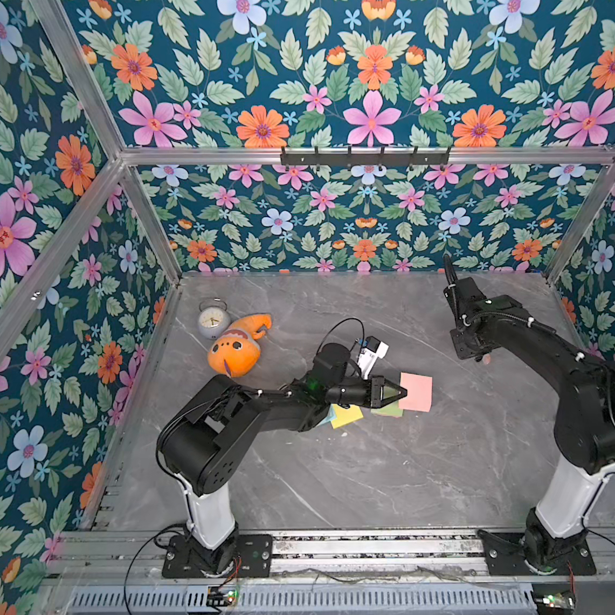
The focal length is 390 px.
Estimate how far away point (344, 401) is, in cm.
78.7
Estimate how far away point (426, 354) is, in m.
1.046
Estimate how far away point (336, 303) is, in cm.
115.8
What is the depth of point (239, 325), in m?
1.041
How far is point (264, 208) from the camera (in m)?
1.084
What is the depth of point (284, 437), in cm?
91.1
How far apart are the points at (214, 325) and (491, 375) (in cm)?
73.4
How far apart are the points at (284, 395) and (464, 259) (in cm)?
80.9
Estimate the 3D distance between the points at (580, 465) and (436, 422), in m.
0.427
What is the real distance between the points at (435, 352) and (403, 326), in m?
0.113
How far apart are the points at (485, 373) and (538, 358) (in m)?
0.454
